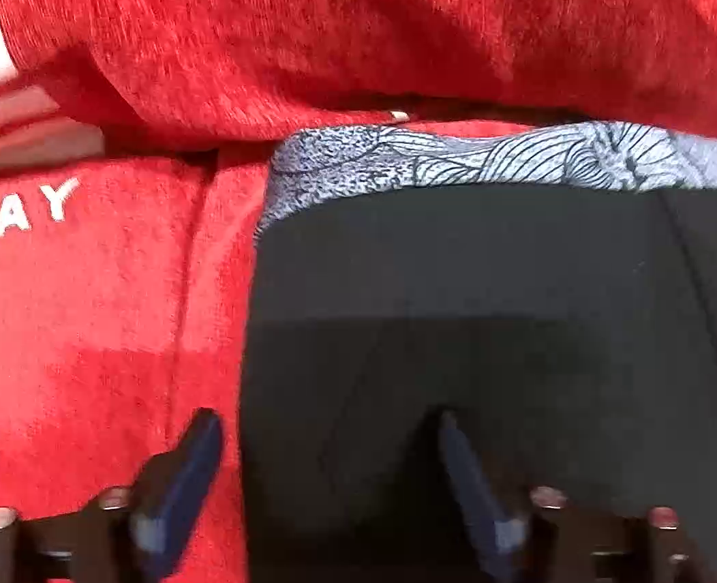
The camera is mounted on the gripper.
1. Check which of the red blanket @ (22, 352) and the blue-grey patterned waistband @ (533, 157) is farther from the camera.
The red blanket
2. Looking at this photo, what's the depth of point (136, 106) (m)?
Around 0.185 m
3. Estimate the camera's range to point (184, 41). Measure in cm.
Around 17.0 cm
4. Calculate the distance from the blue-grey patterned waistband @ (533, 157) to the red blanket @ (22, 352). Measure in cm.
Around 28.1 cm
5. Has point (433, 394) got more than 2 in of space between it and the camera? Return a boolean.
True
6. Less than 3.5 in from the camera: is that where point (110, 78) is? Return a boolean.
False
